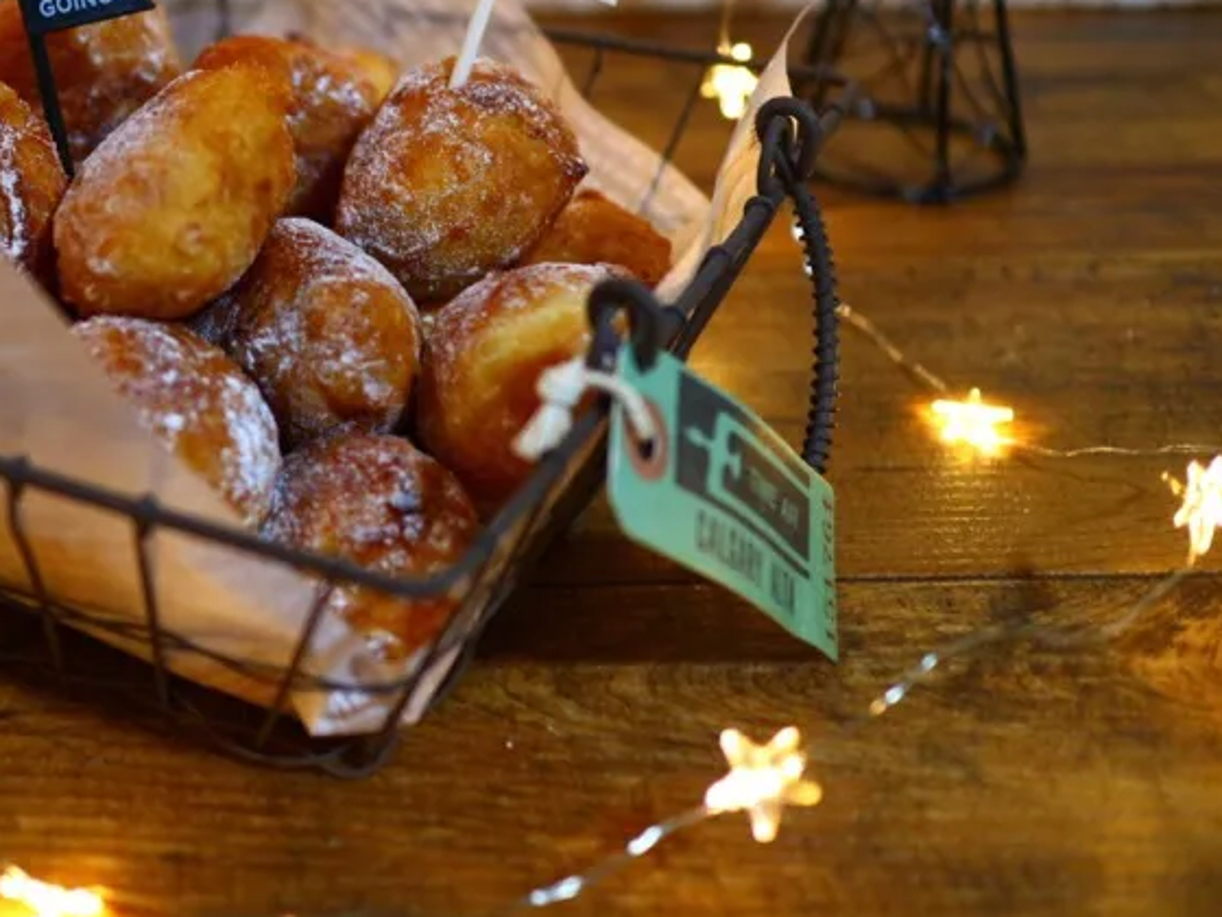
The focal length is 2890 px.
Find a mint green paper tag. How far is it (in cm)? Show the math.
Pixel: (727, 498)
Edges: (616, 365), (839, 658)
Apparent size = √((839 − 616)² + (658 − 365)²) = 368 px
Actual size ≈ 6.7 cm
Depth = focal length × actual size / apparent size = 2890 × 6.7 / 368 = 52.6 cm
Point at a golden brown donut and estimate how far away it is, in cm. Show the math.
Pixel: (177, 197)
Edges: (77, 313), (276, 84)
Apparent size = √((276 − 77)² + (313 − 84)²) = 303 px
Actual size ≈ 5.9 cm
Depth = focal length × actual size / apparent size = 2890 × 5.9 / 303 = 56.3 cm
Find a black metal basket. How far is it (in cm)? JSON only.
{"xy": [36, 612], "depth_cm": 54.7}
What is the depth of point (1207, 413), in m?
0.644
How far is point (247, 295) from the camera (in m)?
0.581
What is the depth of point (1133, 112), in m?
0.810
